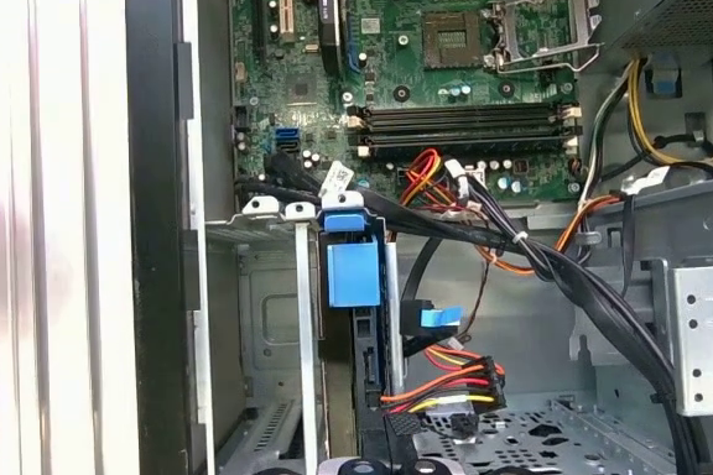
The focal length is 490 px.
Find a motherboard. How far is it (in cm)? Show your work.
Pixel: (365, 43)
Endpoints: (234, 72), (573, 72)
Apparent size = 573 - 234 = 339 px
Actual size: about 24.2 cm
Depth = focal length * actual size / apparent size = 490 * 24.2 / 339 = 35.0 cm
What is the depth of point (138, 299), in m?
0.19
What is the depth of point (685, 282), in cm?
20.1
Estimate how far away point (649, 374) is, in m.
0.23
